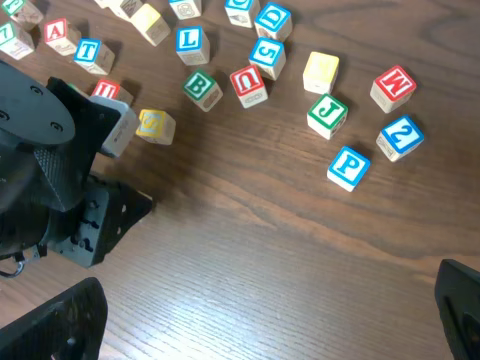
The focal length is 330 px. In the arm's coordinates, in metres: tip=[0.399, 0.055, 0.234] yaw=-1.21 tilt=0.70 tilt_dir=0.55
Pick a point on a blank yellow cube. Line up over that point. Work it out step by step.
Blank yellow cube: pixel (147, 20)
Spot straight below the gripper: (299, 274)
Offset right in the picture ~ -0.170 m
Offset up in the picture ~ 0.289 m
Picture right, in the arm's axes = (cos(yaw), sin(yaw)) = (cos(-1.21), sin(-1.21)) = (0.353, -0.936)
Picture up, in the arm's axes = (-sin(yaw), cos(yaw)) = (0.936, 0.353)
Move = offset right * picture right + offset up * picture up = -0.170 * (0.353, -0.936) + 0.289 * (0.936, 0.353) = (0.210, 0.261) m
New position = tip + move = (0.399, 0.055) + (0.210, 0.261) = (0.609, 0.316) m
Length of the move = sqrt(0.210**2 + 0.261**2) = 0.335 m
Lined up to begin with (within 0.02 m)? 0.335 >= 0.02, so no
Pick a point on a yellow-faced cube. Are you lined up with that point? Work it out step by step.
Yellow-faced cube: pixel (320, 71)
Spot straight below the gripper: (299, 274)
Offset right in the picture ~ 0.029 m
Offset up in the picture ~ 0.202 m
Picture right, in the arm's axes = (cos(yaw), sin(yaw)) = (cos(-1.21), sin(-1.21)) = (0.353, -0.936)
Picture up, in the arm's axes = (-sin(yaw), cos(yaw)) = (0.936, 0.353)
Move = offset right * picture right + offset up * picture up = 0.029 * (0.353, -0.936) + 0.202 * (0.936, 0.353) = (0.199, 0.044) m
New position = tip + move = (0.399, 0.055) + (0.199, 0.044) = (0.598, 0.099) m
Length of the move = sqrt(0.199**2 + 0.044**2) = 0.204 m
Lined up (within 0.02 m)? 0.204 >= 0.02, so no
